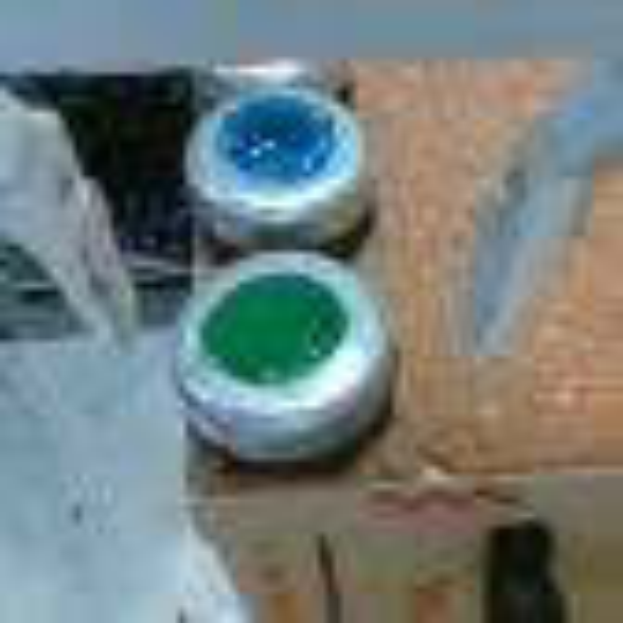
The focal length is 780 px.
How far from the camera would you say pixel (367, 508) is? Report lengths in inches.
Around 10.1 inches.
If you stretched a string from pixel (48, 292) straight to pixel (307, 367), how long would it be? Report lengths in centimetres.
Approximately 178.2 centimetres.
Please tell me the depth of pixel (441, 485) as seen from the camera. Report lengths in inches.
Approximately 9.7 inches.
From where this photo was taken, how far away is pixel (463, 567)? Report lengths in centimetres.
The depth is 31.2 centimetres.
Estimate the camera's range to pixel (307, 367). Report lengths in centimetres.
Approximately 22.9 centimetres.
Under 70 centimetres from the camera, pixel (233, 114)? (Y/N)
Y
